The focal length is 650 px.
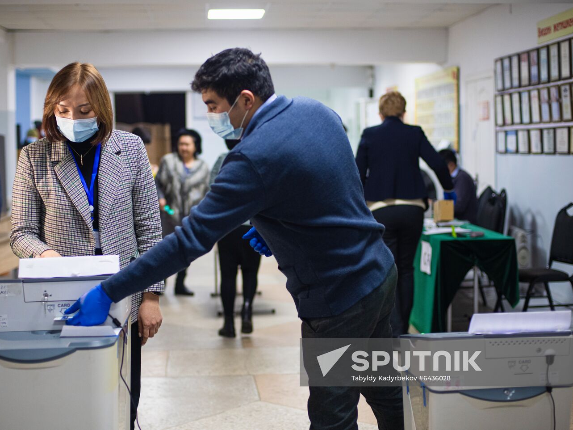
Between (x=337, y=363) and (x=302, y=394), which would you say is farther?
(x=302, y=394)

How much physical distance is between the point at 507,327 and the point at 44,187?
1394 mm

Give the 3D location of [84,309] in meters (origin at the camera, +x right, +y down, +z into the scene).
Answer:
(-0.48, 0.23, 1.55)

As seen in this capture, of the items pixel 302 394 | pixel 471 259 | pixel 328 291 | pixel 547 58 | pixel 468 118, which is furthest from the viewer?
pixel 468 118

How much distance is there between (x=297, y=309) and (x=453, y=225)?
282cm

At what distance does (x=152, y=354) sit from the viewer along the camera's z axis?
422 cm

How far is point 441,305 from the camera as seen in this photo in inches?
160

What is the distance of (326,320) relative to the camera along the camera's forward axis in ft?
5.70

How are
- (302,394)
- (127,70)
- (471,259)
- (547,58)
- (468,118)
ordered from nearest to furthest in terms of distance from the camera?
(302,394), (471,259), (547,58), (468,118), (127,70)

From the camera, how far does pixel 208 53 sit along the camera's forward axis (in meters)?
8.34

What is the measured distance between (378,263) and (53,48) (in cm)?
762

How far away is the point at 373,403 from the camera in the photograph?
6.72 feet

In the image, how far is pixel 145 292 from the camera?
200cm

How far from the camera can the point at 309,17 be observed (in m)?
7.58

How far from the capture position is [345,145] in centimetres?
170

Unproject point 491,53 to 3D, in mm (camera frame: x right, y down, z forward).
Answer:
(2226, -1753, 7095)

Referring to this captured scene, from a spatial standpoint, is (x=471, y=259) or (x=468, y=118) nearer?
(x=471, y=259)

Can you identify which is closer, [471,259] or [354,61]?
[471,259]

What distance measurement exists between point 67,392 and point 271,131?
779 mm

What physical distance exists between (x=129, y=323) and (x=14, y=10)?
616 cm

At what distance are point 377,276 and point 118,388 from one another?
0.73 metres

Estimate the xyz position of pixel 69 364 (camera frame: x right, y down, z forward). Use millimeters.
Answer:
(-497, 343, 1483)

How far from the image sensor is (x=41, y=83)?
1300 cm
